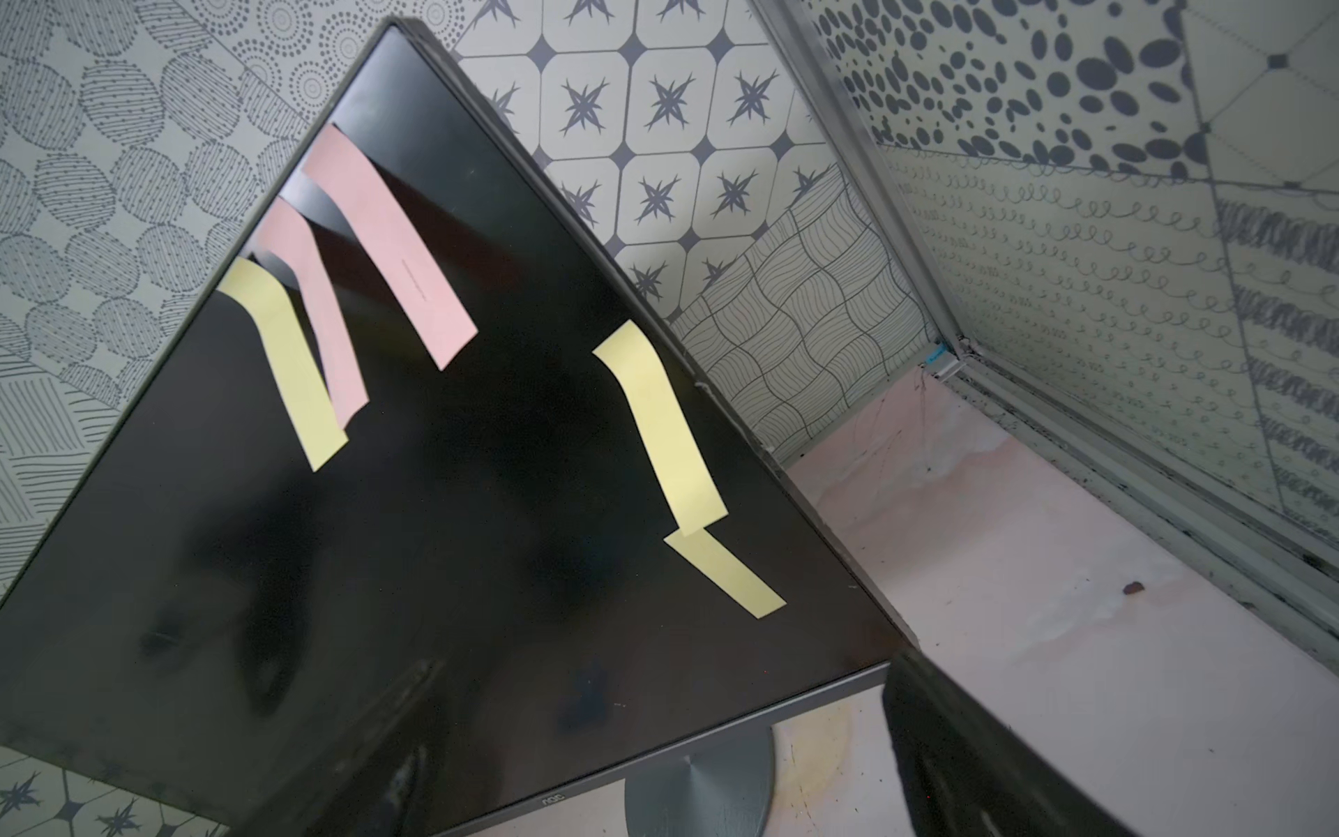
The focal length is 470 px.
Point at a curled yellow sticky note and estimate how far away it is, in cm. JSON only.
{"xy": [630, 356], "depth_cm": 17.5}
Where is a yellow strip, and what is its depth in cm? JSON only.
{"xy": [248, 283], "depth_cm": 16.7}
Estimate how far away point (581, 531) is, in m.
0.225
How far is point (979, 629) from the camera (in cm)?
40.5
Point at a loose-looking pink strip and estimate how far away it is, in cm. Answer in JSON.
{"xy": [346, 176], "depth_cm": 14.7}
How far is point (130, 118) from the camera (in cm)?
43.4
